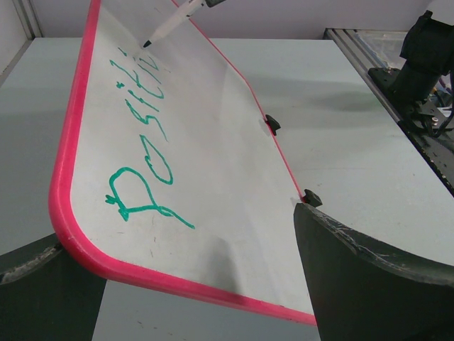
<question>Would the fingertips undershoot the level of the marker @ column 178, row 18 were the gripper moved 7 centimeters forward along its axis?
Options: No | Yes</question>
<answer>Yes</answer>
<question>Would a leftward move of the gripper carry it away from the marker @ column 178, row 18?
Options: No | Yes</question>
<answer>No</answer>
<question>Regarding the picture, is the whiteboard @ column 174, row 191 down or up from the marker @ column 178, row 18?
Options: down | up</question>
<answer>down</answer>
